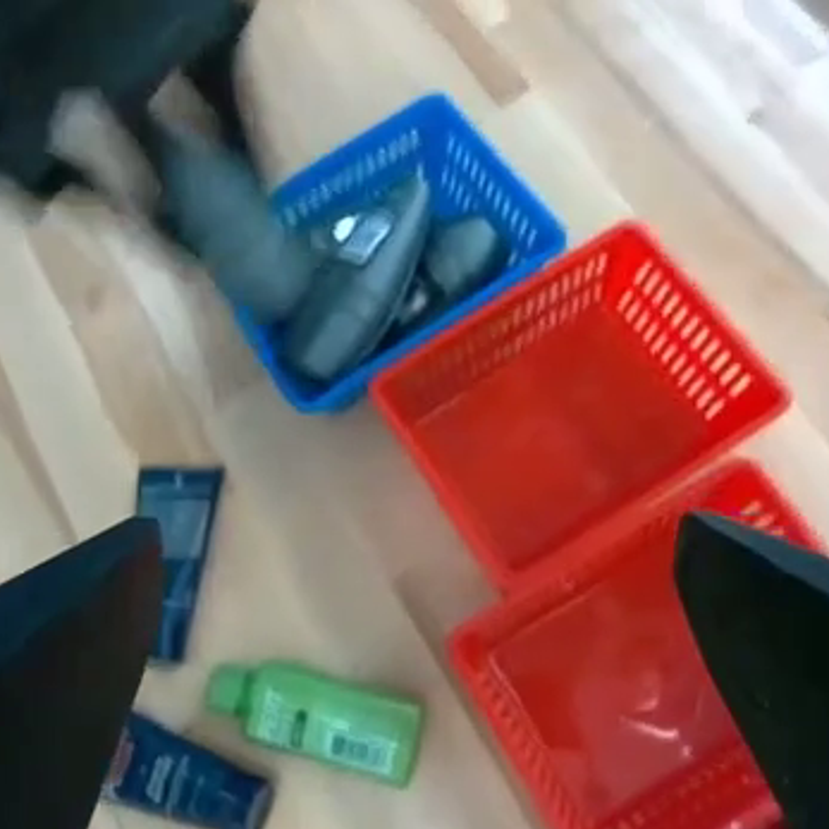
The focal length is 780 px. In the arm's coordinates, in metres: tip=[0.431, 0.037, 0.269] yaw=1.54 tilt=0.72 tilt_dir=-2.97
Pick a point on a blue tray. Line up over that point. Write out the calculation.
Blue tray: at (428, 142)
Where the gripper would land: (490, 663)
Offset right in the image ≈ -0.017 m
Offset up in the image ≈ 0.269 m
Image right, in the arm's axes = (cos(yaw), sin(yaw)) = (cos(1.54), sin(1.54)) = (0.031, 1.000)
Image up, in the arm's axes = (-sin(yaw), cos(yaw)) = (-1.000, 0.031)
Move = offset right × image right + offset up × image up = -0.017 × (0.031, 1.000) + 0.269 × (-1.000, 0.031) = (-0.270, -0.009) m
New position = tip + move = (0.431, 0.037) + (-0.270, -0.009) = (0.161, 0.028) m
Distance to move = √((-0.270)² + (-0.009)²) = 0.270 m
Lined up before the move (within 0.02 m)? 0.270 ≥ 0.02, so no
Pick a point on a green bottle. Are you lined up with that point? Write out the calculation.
Green bottle: at (311, 715)
Where the gripper would land: (490, 663)
Offset right in the image ≈ -0.078 m
Offset up in the image ≈ -0.021 m
Image right, in the arm's axes = (cos(yaw), sin(yaw)) = (cos(1.54), sin(1.54)) = (0.031, 1.000)
Image up, in the arm's axes = (-sin(yaw), cos(yaw)) = (-1.000, 0.031)
Move = offset right × image right + offset up × image up = -0.078 × (0.031, 1.000) + (-0.021) × (-1.000, 0.031) = (0.019, -0.079) m
New position = tip + move = (0.431, 0.037) + (0.019, -0.079) = (0.450, -0.042) m
Distance to move = √(0.019² + (-0.079)²) = 0.081 m
Lined up (within 0.02 m)? 0.081 ≥ 0.02, so no
